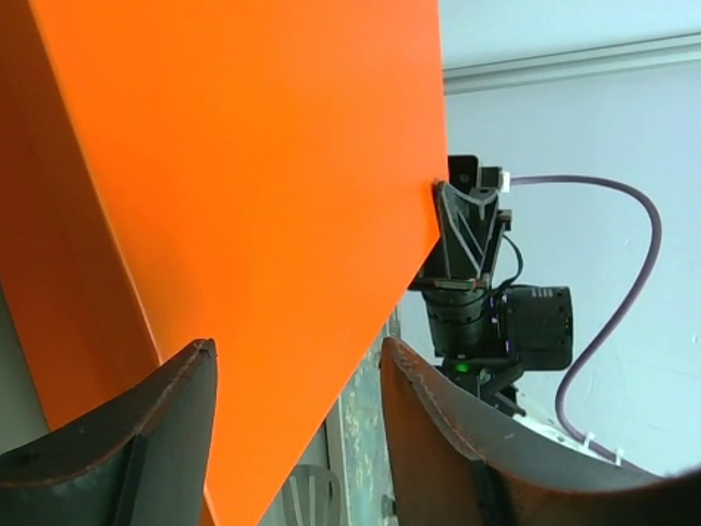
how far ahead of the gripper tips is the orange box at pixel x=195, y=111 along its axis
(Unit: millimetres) About 65 millimetres
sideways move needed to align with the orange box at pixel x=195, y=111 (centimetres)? 3.0 centimetres left
